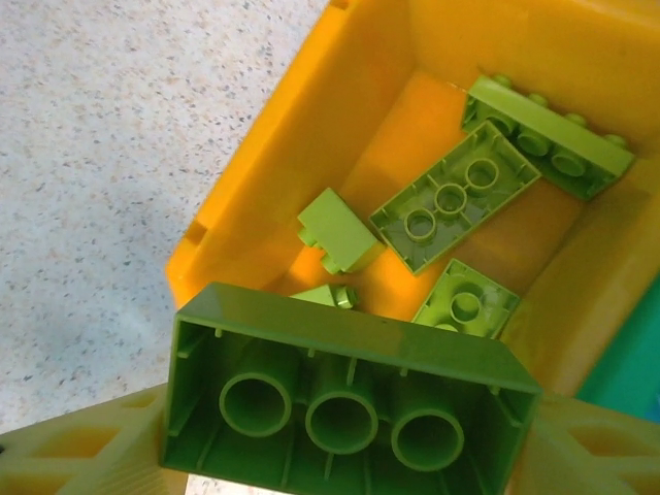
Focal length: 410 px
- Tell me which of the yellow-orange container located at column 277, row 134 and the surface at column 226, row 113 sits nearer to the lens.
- the yellow-orange container located at column 277, row 134
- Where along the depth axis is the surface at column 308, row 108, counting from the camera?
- 13.5 centimetres
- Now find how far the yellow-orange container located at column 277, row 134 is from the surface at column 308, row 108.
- 1.5 centimetres
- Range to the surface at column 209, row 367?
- 8.6 centimetres
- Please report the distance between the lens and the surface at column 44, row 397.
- 24.0 centimetres
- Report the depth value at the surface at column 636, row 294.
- 10.0 centimetres
